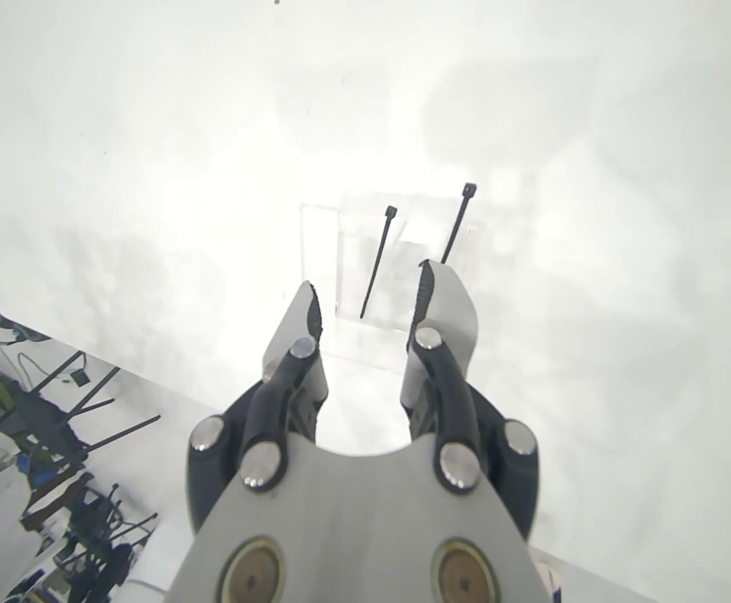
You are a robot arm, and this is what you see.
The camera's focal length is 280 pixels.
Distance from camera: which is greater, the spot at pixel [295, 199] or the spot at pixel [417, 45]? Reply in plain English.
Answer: I think the spot at pixel [295, 199].
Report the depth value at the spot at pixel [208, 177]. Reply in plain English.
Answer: I'd estimate 19.4 cm.
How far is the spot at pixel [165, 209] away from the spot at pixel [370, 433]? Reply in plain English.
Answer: Straight line: 27.1 cm.
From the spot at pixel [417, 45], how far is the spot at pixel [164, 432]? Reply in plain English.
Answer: It comes to 283.5 cm.
